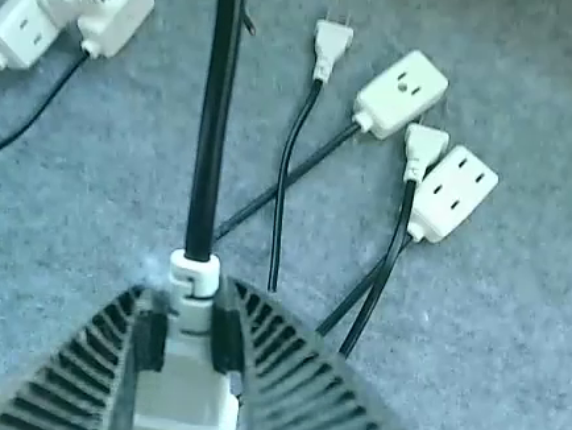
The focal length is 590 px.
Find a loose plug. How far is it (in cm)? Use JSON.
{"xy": [331, 42], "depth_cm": 35.7}
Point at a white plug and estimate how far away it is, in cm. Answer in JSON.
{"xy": [186, 401], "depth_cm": 12.8}
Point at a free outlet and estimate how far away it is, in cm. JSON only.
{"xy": [402, 89], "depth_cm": 33.9}
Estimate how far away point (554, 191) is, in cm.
33.8
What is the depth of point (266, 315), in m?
0.116
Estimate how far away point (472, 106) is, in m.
0.356
